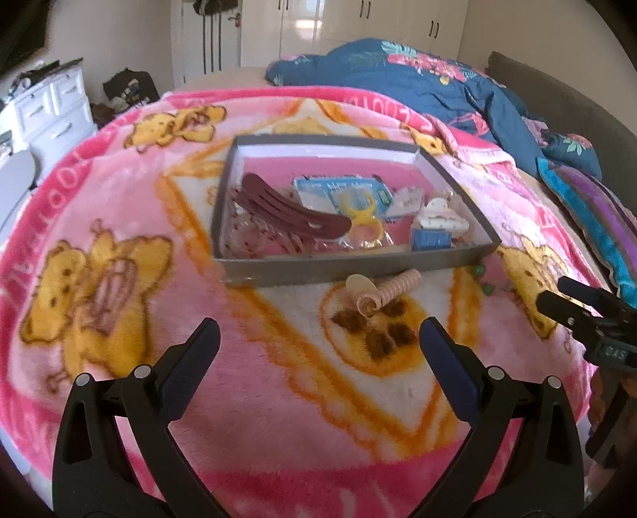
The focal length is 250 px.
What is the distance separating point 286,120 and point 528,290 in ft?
1.698

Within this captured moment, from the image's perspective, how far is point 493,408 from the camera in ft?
0.149

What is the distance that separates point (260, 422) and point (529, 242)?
1.420 feet

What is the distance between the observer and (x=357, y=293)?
190mm

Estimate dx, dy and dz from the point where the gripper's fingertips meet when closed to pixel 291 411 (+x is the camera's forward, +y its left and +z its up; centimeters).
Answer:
(0.4, 1.7, -6.6)

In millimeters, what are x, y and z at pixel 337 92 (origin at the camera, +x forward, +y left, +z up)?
(489, -44, 381)

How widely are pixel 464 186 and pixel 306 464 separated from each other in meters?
0.436

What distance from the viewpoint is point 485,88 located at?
1.454 ft

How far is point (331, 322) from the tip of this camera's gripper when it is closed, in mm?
60

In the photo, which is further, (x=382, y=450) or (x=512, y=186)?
(x=512, y=186)

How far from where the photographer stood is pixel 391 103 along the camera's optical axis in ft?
1.522

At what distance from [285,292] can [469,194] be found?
0.346 meters

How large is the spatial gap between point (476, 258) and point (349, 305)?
0.163 meters

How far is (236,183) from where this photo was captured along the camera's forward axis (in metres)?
0.285

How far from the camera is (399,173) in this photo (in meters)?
0.356

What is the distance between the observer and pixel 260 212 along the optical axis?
212mm

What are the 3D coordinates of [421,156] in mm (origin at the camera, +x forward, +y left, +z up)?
(366, -173, 165)

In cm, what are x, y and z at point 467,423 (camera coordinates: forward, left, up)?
(12.9, -11.5, -13.1)

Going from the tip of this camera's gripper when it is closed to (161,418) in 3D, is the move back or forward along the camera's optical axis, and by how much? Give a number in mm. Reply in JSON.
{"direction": "back", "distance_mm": 83}

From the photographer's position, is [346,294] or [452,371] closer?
[452,371]

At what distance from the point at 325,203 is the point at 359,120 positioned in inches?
12.59

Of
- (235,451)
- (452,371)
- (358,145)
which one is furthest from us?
(358,145)

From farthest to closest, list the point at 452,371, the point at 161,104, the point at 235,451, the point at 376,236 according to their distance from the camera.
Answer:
the point at 161,104 → the point at 376,236 → the point at 235,451 → the point at 452,371

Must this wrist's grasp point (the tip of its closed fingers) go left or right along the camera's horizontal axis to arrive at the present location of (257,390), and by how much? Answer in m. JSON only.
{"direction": "left", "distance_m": 0.040}

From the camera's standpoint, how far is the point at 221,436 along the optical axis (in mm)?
112

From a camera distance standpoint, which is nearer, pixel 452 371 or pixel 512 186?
pixel 452 371

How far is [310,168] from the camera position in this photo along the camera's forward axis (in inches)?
12.88
